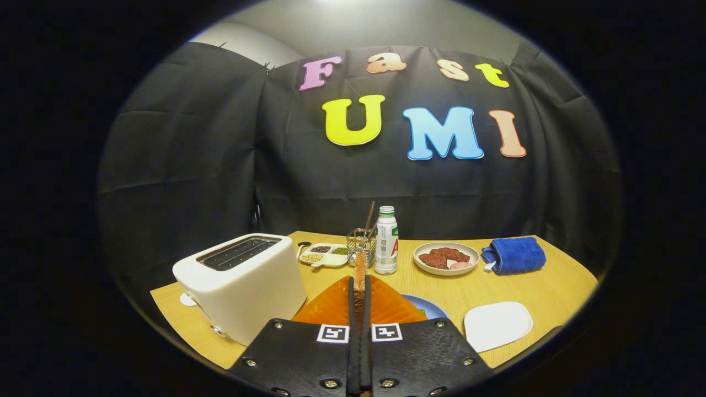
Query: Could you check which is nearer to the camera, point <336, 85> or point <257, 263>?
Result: Point <257, 263>.
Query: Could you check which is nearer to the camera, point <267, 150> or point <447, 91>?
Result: Point <447, 91>.
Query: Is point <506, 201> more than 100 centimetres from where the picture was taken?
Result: No.
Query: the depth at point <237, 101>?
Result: 65.9 centimetres.
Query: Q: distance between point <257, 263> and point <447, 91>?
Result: 103.1 centimetres.
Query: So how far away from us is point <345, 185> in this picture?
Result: 80.1 centimetres.
